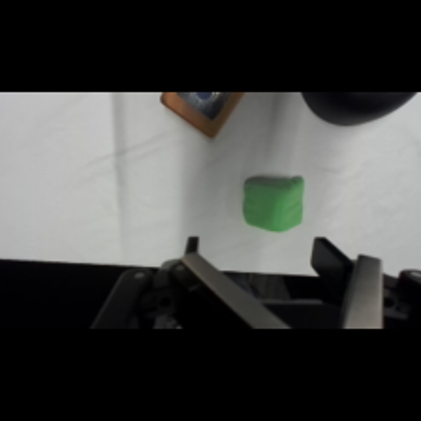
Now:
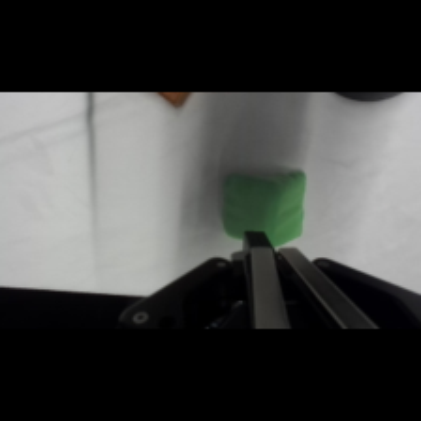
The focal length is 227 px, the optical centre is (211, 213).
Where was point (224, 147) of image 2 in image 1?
[244, 162]
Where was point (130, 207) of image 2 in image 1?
[177, 206]
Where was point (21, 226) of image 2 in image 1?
[102, 222]
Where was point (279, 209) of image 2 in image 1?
[283, 206]
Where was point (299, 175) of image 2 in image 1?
[299, 180]
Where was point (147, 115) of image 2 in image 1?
[190, 143]
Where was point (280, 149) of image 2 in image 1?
[285, 161]
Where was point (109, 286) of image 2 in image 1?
[162, 263]
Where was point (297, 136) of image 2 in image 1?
[297, 152]
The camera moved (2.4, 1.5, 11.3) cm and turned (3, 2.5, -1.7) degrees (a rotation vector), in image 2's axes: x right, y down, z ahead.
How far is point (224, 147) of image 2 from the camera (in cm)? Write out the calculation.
In image 1: (244, 162)
Lens distortion: small
Without the rotation = (244, 162) rotated by (-3, -2.5, 1.7) degrees = (235, 175)
Shift in y = 175 - 147 = 28 px
Pixels from centre = 175 - 213 = -38 px
Depth = (focal length * move down - pixels from centre * move ahead) / shift = (227 * 1.5 - (-38) * 11.3) / 28 = (340.5 - (-429.4)) / 28 = 769.9 / 28 = 27.5 cm
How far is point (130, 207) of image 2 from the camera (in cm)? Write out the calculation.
In image 1: (177, 206)
Lens distortion: small
Without the rotation = (177, 206) rotated by (-3, -2.5, 1.7) degrees = (167, 217)
Shift in x = 167 - 130 = 37 px
Pixels from centre = 167 - 211 = -44 px
Depth = (focal length * move right - pixels from centre * move ahead) / shift = (227 * 2.4 - (-44) * 11.3) / 37 = (544.8 - (-497.2)) / 37 = 1042 / 37 = 28.2 cm
